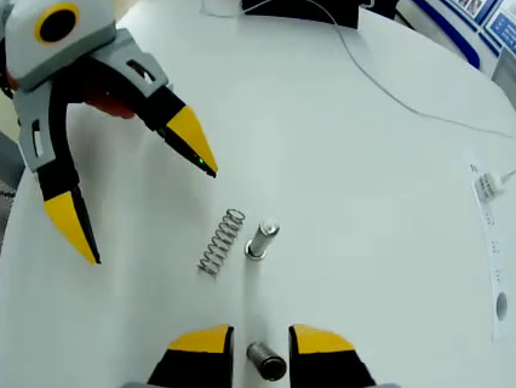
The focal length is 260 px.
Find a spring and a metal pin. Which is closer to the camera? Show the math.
Spring: at (230, 224), depth ≈ 20.0 cm
Metal pin: at (263, 243), depth ≈ 16.0 cm
Depths: 16.0 < 20.0
Closer to the camera: metal pin
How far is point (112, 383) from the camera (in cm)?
13.5
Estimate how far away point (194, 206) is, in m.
0.204
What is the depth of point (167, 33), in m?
0.297
